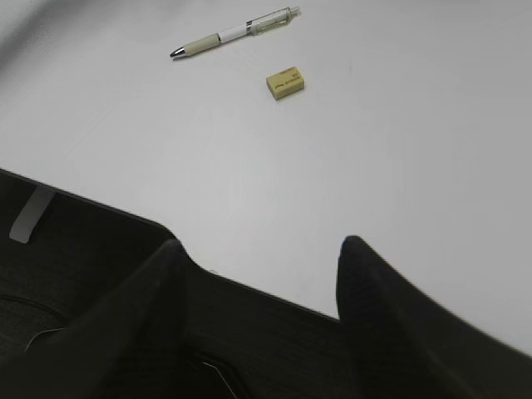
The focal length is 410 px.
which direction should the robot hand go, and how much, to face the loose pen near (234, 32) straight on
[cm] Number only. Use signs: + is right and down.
(-2.3, -4.1)
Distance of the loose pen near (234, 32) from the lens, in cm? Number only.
42.5
